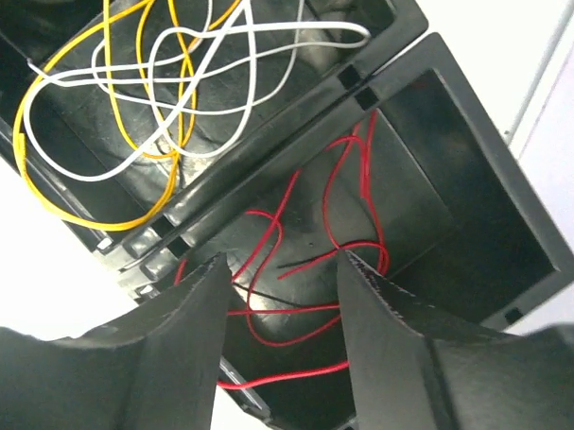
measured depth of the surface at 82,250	22 cm
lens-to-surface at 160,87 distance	19 cm
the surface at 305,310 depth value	22 cm
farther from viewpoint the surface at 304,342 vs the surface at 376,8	The surface at 304,342
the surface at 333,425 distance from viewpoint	16 cm
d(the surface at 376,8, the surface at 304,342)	18 cm
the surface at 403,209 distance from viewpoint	22 cm
